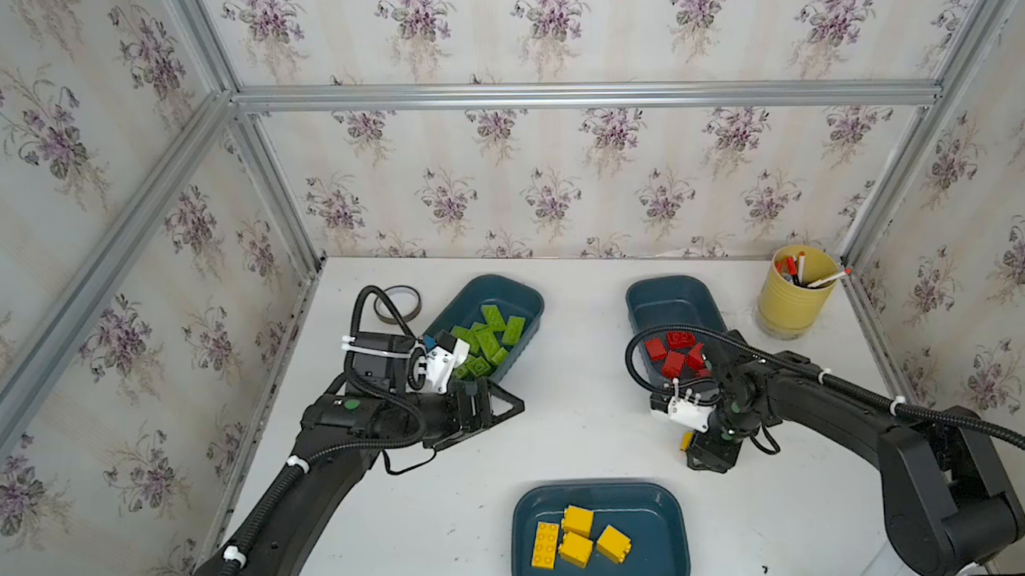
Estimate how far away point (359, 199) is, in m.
1.158
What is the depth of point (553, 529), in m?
0.852
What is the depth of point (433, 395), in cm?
71.5
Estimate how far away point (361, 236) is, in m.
1.224
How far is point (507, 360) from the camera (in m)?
1.040
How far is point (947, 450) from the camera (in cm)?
52.5
